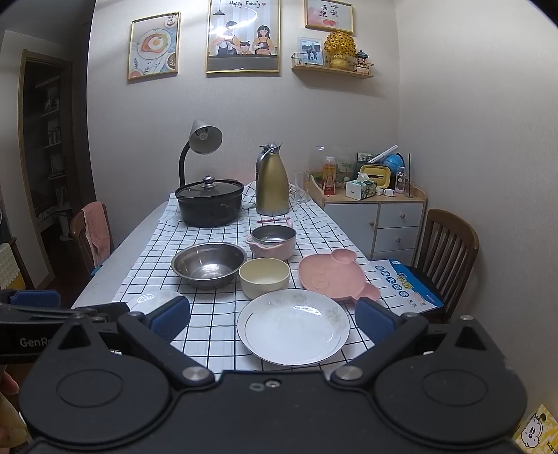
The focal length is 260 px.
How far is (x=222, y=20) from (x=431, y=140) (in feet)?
4.102

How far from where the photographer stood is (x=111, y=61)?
3.181 ft

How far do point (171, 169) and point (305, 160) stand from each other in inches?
28.64

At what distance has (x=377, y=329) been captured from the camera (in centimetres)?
10.6

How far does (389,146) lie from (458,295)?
94.7cm

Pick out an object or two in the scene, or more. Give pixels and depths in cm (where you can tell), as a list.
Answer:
- large white plate (293,327): 46.5 cm
- small plate (153,300): 51.4 cm
- steel bowl (208,264): 66.4 cm
- pink bear-shaped plate (333,276): 62.1 cm
- cream bowl (264,278)

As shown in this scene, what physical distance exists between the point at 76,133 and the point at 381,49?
2858 millimetres

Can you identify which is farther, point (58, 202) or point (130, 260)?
point (58, 202)

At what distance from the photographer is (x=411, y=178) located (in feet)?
4.201

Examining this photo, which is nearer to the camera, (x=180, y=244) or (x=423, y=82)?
(x=180, y=244)

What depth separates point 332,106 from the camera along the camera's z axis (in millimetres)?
1253

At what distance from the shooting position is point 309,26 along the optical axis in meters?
1.030

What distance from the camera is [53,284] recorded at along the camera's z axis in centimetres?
166.4

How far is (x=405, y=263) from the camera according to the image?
132.3 cm

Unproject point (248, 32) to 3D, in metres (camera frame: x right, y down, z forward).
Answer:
(-0.131, -1.071, 1.028)

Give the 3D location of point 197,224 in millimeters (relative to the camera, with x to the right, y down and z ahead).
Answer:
(-278, -54, 911)

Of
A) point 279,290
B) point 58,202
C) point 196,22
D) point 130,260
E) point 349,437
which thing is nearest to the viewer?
point 349,437

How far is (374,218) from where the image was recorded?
1183 mm
